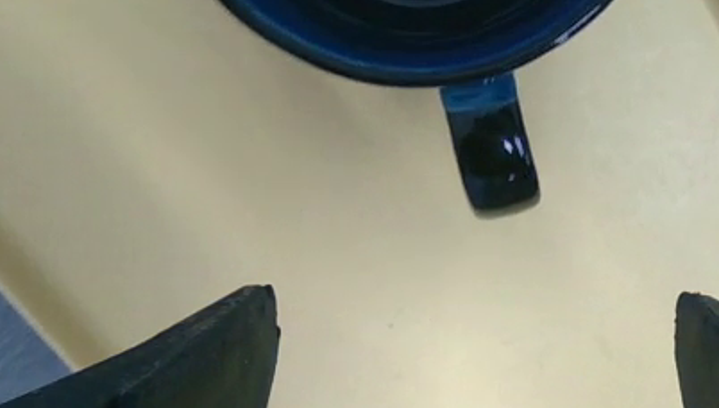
Along the camera's viewing axis, the spot at pixel 549,99 is 21.8 cm out.
Along the camera's viewing axis, the spot at pixel 578,176 is 22.4 cm out.
Along the camera's viewing axis, the spot at pixel 254,8 is 13.4 cm out.
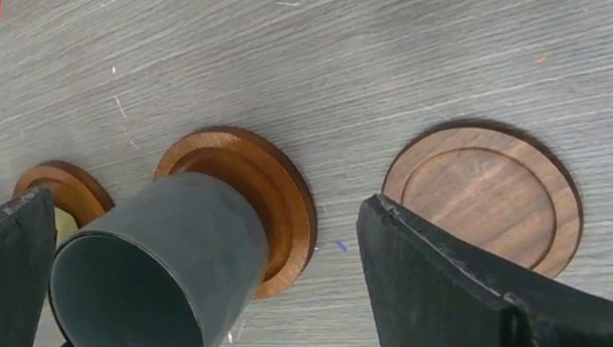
Along the camera's viewing axis, the spot at pixel 66,74 is 37.7 cm out.
Along the camera's viewing axis, the spot at pixel 177,228 is 27.9 cm out.
Along the camera's viewing axis, the spot at pixel 260,127 is 33.2 cm out.
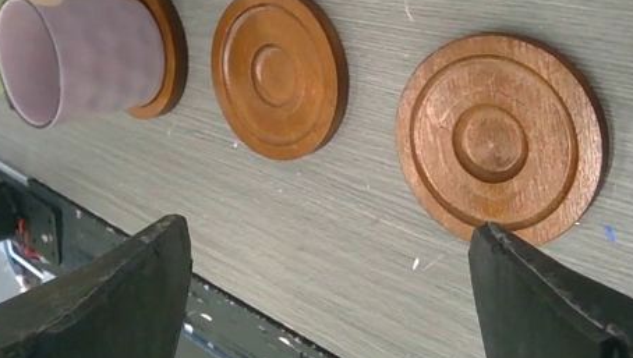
Along the camera's viewing axis, the spot at pixel 81,227 is 62.2 cm out.
Along the camera's viewing axis, the spot at pixel 365,74 is 34.5 cm out.
Along the camera's viewing axis, the spot at pixel 413,339 is 37.7 cm out.
